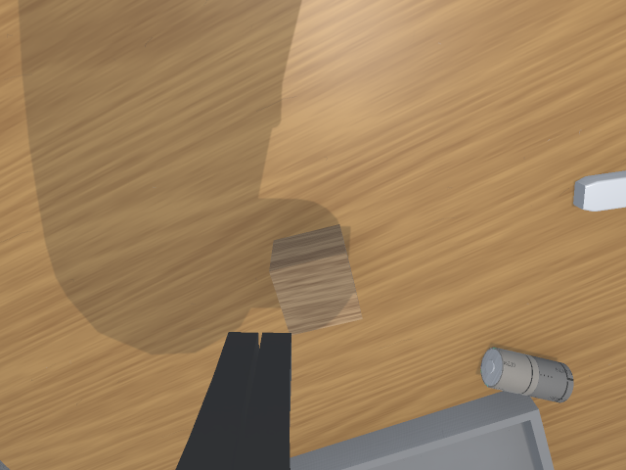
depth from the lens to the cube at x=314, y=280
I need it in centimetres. 23.0 cm
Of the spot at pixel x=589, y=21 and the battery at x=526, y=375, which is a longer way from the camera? the battery at x=526, y=375
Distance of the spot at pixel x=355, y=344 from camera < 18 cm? no
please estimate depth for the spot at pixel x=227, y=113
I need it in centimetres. 23.6 cm
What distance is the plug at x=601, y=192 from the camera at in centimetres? 24.5 cm
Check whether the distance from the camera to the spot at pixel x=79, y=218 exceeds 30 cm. no
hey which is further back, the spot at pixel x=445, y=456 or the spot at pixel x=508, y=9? the spot at pixel x=445, y=456
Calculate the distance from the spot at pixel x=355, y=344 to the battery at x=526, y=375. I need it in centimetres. 10.8 cm
